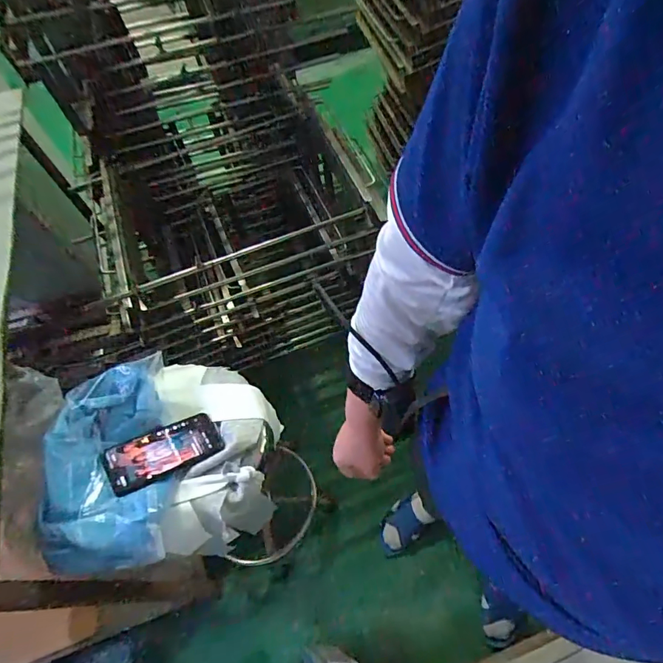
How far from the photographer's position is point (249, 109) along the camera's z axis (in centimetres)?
127.9

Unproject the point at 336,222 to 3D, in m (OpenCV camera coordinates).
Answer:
(0.014, -0.238, 0.989)

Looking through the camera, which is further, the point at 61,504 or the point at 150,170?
the point at 150,170

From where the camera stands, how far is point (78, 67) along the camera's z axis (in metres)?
1.141

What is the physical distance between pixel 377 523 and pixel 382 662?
31.6 centimetres

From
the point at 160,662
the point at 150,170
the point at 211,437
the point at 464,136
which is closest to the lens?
the point at 464,136

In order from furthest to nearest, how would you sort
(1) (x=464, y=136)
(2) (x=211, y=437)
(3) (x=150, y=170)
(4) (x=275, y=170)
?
1. (4) (x=275, y=170)
2. (3) (x=150, y=170)
3. (2) (x=211, y=437)
4. (1) (x=464, y=136)

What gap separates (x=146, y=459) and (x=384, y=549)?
76.4cm

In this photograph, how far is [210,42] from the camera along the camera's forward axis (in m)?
1.158

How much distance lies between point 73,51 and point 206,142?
1.312 feet

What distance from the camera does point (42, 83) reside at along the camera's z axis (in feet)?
3.768

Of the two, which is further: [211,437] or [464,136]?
[211,437]

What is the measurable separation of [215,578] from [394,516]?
1.592 feet

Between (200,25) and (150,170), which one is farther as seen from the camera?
(150,170)

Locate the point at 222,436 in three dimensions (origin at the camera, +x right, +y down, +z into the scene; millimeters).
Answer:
(-174, 171, 740)

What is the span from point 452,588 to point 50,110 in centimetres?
161.1

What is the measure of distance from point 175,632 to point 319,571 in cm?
36.6

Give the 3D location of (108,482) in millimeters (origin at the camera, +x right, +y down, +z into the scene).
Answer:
(-316, 218, 666)

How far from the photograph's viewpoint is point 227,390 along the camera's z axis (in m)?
0.784

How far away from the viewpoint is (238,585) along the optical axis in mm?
1157

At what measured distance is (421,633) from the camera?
1089 millimetres

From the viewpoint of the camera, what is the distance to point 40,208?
4.047 feet

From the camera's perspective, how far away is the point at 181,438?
0.726m
